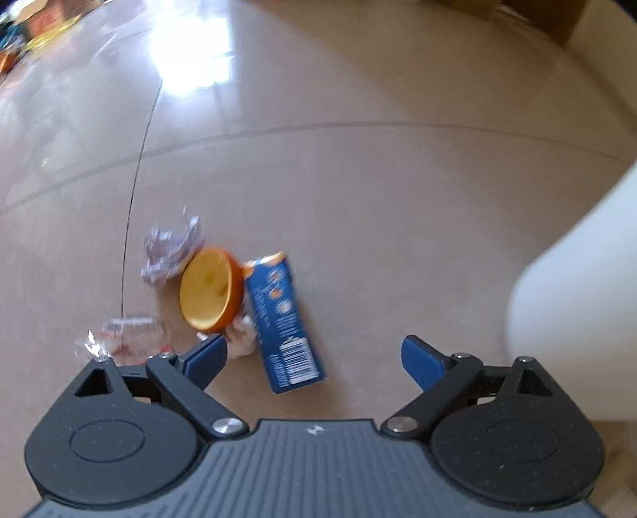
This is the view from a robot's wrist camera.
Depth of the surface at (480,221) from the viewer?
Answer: approx. 347 mm
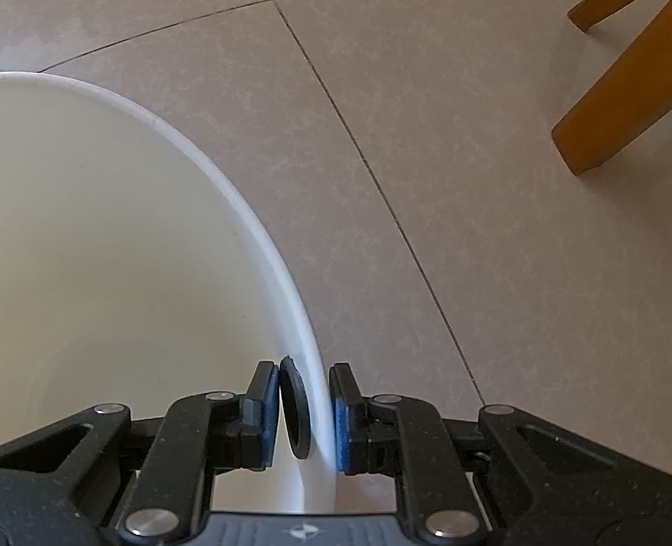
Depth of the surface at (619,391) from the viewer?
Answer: approx. 453 mm
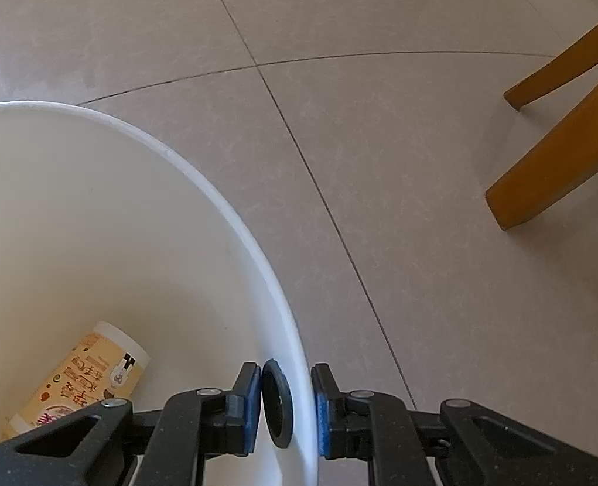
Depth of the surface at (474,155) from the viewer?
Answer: approx. 592 mm
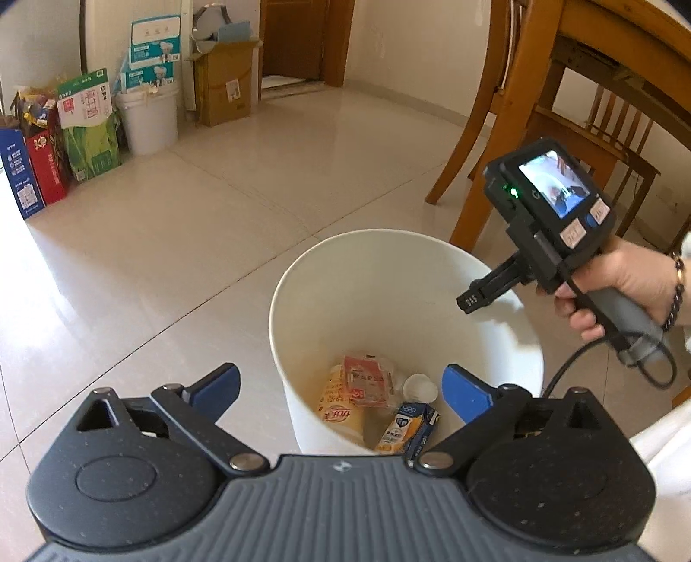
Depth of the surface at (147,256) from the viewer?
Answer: approx. 646 mm
